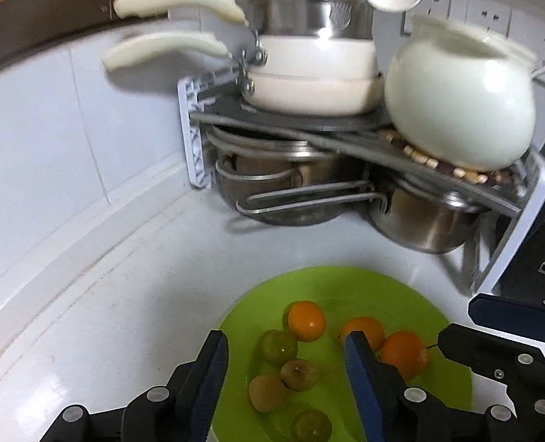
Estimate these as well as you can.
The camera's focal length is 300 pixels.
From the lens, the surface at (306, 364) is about 8.0 inches away.
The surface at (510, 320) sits 4.6 inches from the camera.
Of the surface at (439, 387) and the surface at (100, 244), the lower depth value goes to the surface at (439, 387).
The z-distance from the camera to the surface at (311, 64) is 10.8 inches.
